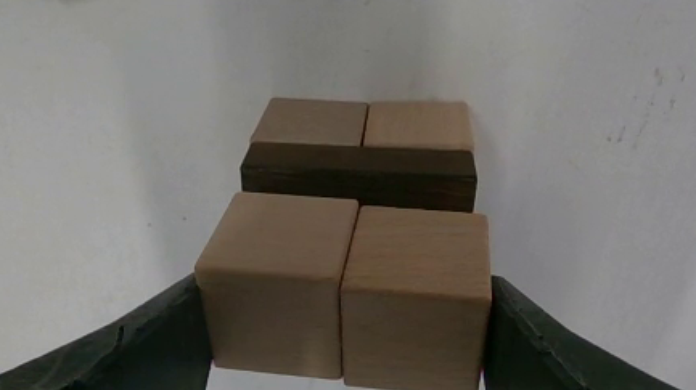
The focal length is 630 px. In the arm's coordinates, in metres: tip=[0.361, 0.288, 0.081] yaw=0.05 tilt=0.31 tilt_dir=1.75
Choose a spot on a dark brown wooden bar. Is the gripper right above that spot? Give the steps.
Dark brown wooden bar: at (357, 177)
Spot straight below the gripper: (347, 284)
Gap right in the picture ≈ 0.001 m
Gap up in the picture ≈ 0.017 m
Picture right, in the arm's axes = (cos(yaw), sin(yaw)) = (cos(0.05), sin(0.05)) = (0.999, 0.050)
Picture up, in the arm's axes = (-sin(yaw), cos(yaw)) = (-0.050, 0.999)
Move = gap right * picture right + gap up * picture up = 0.001 * (0.999, 0.050) + 0.017 * (-0.050, 0.999) = (0.000, 0.017) m
New position = tip + move = (0.361, 0.288) + (0.000, 0.017) = (0.361, 0.305) m
Distance to move = sqrt(0.000^2 + 0.017^2) = 0.017 m
Lined up (within 0.02 m)? 0.017 < 0.02, so yes
